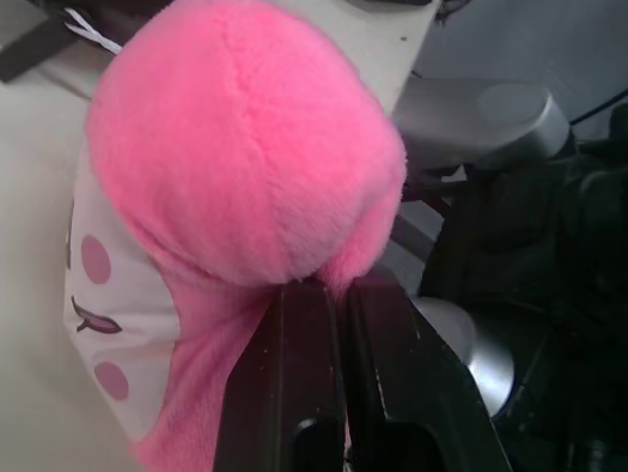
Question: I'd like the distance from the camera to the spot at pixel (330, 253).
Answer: Estimated at 7.9 centimetres.

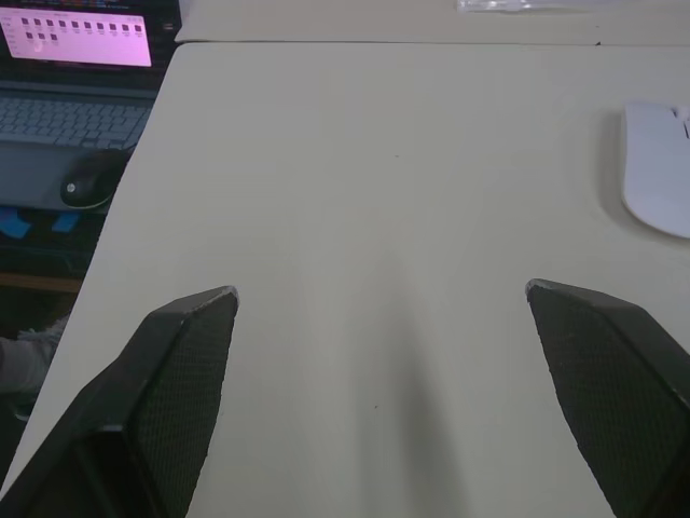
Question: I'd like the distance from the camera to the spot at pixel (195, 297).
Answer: Estimated at 9.0 centimetres.

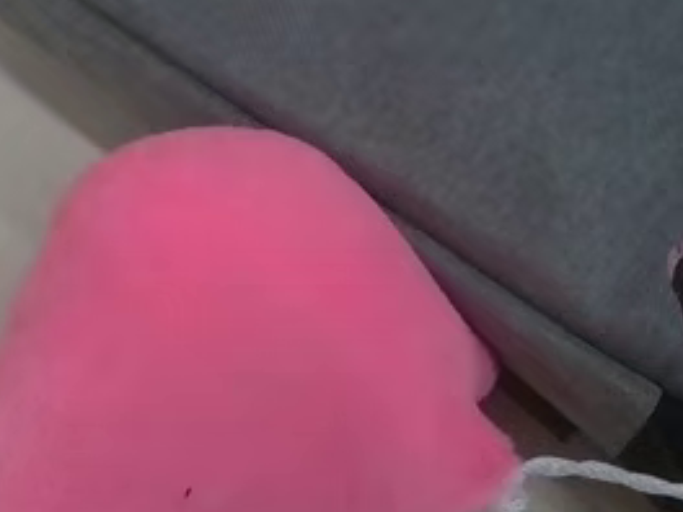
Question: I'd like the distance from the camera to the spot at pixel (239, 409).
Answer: Estimated at 15.4 centimetres.

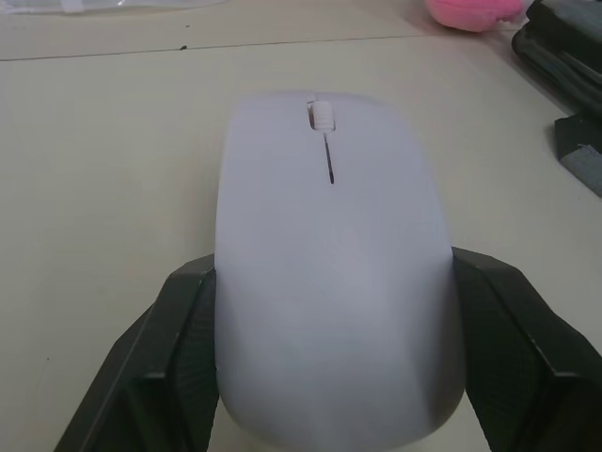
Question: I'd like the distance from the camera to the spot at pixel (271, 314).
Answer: Estimated at 7.7 centimetres.

